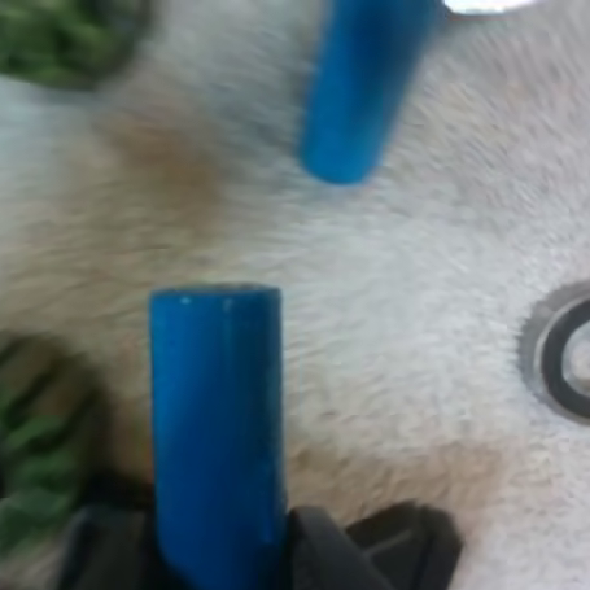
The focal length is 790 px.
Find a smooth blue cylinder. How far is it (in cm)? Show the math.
Position in the image: (217, 333)
Edges: (156, 456), (282, 452)
Apparent size = sqrt((282 - 156)^2 + (456 - 452)^2) = 126 px
Real size: about 1.4 cm
Distance = focal length * real size / apparent size = 790 * 1.4 / 126 = 8.8 cm
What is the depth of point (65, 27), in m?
0.130
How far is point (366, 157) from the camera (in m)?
0.157
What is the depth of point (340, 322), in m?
0.183
